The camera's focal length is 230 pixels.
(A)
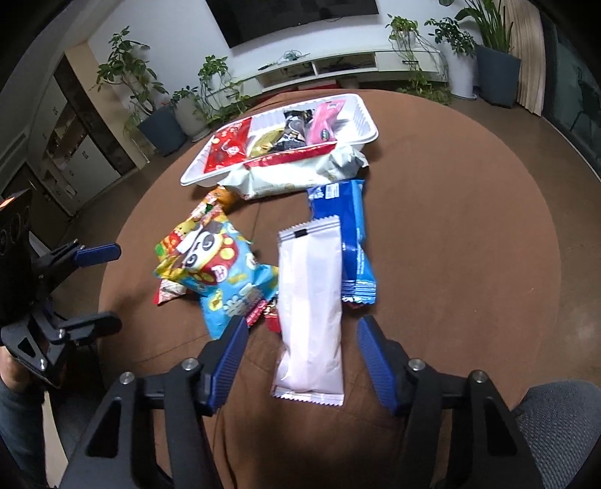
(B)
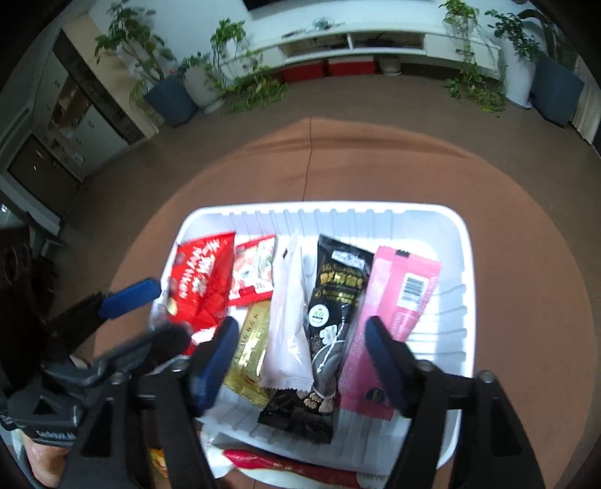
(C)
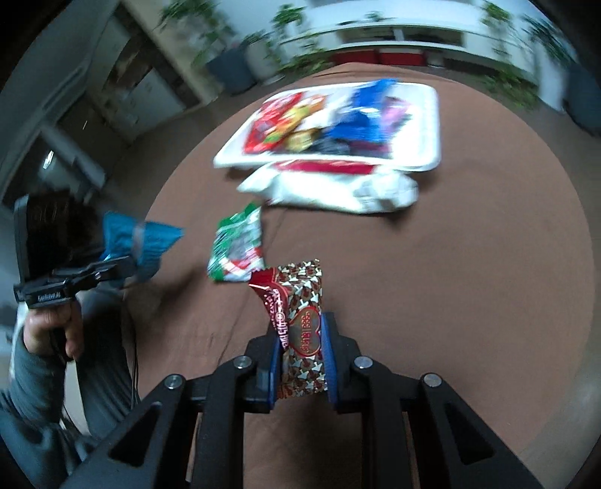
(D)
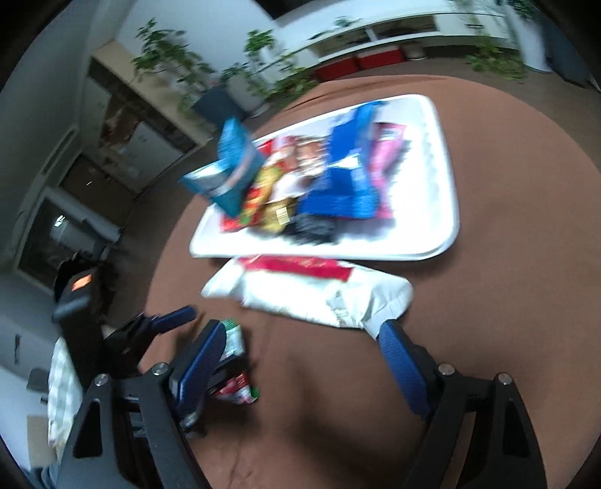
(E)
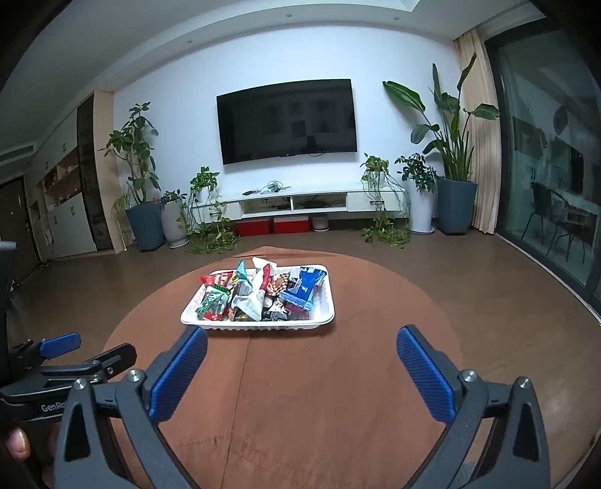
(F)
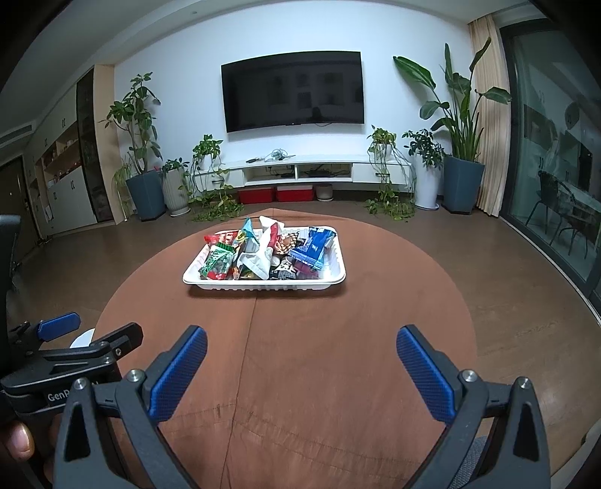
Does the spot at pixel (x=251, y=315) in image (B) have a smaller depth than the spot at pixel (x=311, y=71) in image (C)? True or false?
True.
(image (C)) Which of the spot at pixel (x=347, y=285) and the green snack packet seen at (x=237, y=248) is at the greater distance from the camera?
The green snack packet seen at (x=237, y=248).
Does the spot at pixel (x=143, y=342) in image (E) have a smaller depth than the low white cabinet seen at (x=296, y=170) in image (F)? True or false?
True.
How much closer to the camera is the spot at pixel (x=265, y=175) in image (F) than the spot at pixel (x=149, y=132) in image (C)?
1.068 m.
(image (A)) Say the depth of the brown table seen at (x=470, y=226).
0.158 m.
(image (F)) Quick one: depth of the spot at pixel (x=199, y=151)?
1.921 m.
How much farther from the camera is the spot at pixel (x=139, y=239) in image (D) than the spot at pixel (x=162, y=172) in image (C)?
0.752 m.
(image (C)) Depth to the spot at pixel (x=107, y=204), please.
2.421 m.
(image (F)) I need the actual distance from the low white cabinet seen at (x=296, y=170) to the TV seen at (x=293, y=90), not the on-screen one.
0.839 m.
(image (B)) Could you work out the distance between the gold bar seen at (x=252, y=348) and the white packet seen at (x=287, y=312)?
0.046 m.
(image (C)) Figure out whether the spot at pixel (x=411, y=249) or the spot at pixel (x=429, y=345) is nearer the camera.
The spot at pixel (x=429, y=345).
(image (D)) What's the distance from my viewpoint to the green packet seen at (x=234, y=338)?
0.187 m.
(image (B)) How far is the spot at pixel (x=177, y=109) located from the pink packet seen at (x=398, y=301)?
2.449 m.
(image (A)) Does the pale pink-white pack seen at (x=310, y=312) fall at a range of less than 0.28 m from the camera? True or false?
True.
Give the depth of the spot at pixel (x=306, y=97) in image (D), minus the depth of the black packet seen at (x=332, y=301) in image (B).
0.195 m.
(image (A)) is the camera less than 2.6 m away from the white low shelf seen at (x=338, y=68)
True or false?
True.
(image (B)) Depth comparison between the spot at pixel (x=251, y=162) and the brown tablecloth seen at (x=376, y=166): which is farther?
The spot at pixel (x=251, y=162).
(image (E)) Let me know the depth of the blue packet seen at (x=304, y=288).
0.412 m.
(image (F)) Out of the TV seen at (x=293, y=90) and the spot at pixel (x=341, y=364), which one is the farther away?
The TV seen at (x=293, y=90).
